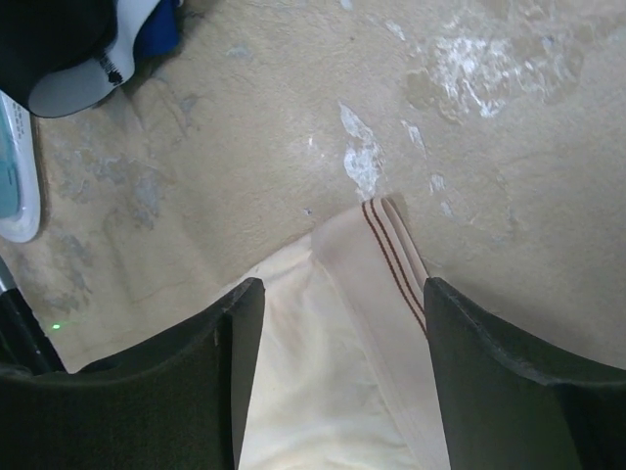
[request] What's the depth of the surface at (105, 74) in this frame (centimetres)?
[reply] Around 20.8 centimetres
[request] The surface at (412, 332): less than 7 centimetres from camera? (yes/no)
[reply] No
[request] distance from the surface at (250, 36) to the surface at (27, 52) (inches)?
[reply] Around 3.5 inches
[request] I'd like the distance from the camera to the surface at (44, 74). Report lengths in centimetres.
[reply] Around 18.3 centimetres
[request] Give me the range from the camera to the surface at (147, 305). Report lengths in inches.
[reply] Around 9.7 inches
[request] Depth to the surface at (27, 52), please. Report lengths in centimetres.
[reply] Around 18.1 centimetres
